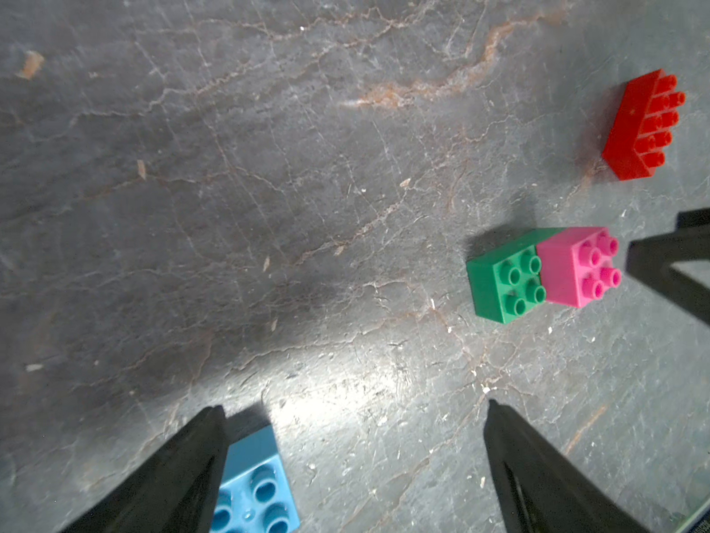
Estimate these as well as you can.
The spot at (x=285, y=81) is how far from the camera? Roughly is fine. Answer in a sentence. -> The range from the camera to the spot at (x=285, y=81) is 12 cm.
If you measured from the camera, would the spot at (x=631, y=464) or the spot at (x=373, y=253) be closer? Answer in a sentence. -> Looking at the spot at (x=631, y=464) and the spot at (x=373, y=253), what sits nearer the lens is the spot at (x=373, y=253).
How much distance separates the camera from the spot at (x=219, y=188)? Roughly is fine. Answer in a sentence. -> The distance from the camera to the spot at (x=219, y=188) is 11 cm.
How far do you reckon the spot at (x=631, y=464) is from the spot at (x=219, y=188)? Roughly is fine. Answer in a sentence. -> The distance of the spot at (x=631, y=464) from the spot at (x=219, y=188) is about 38 cm.
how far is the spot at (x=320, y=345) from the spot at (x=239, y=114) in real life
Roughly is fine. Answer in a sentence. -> distance from the spot at (x=239, y=114) to the spot at (x=320, y=345) is roughly 10 cm
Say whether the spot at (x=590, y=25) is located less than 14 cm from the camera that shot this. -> no
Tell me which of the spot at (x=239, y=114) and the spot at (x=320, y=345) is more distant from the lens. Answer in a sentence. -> Comparing the spot at (x=239, y=114) with the spot at (x=320, y=345), the object at greater depth is the spot at (x=320, y=345).
